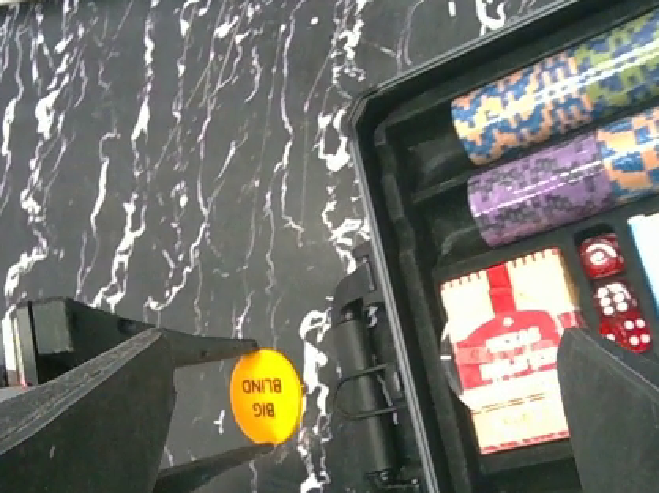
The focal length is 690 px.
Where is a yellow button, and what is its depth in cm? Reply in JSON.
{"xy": [265, 383], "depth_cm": 34.6}
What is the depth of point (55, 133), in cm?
59.2
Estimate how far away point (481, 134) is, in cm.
35.3
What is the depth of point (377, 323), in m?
0.418
